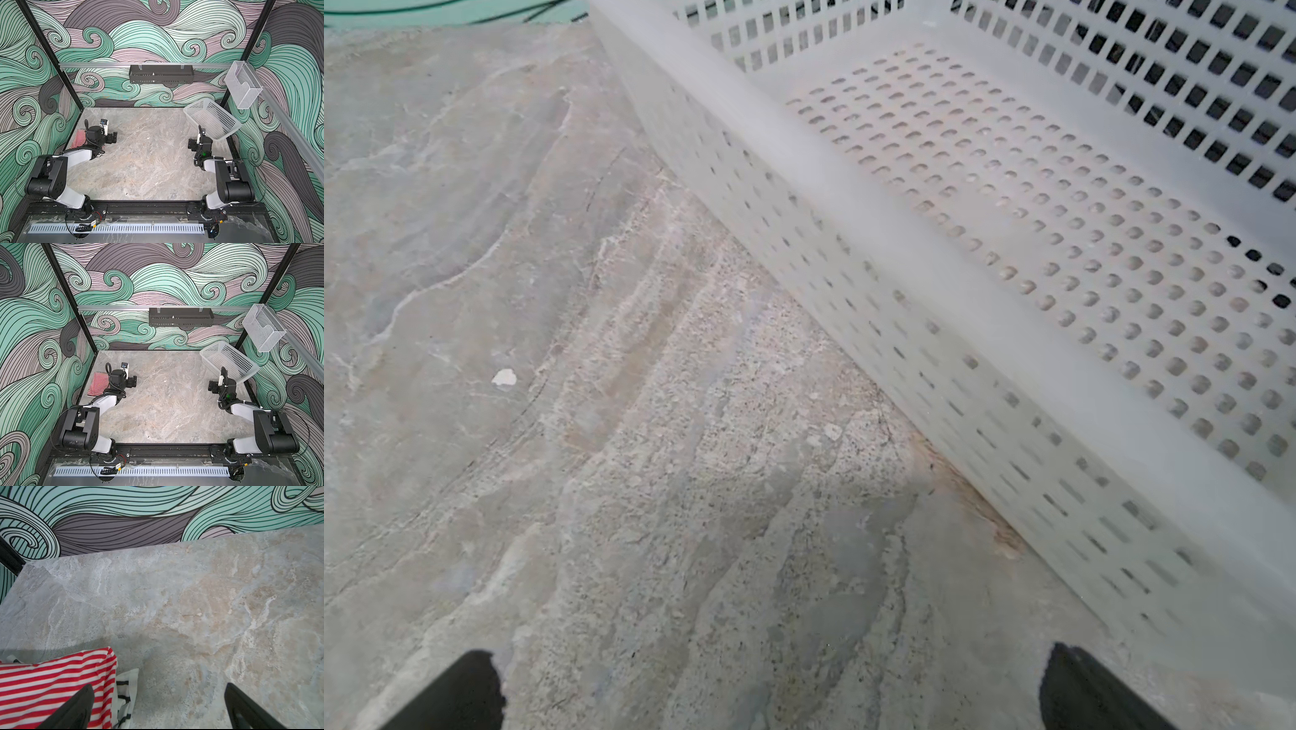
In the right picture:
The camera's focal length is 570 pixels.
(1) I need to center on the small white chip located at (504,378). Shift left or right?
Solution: Left for the small white chip located at (504,378).
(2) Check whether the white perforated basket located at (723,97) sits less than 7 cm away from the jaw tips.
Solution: No
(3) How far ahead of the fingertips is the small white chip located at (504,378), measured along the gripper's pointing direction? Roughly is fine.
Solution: About 12 cm along the axis.
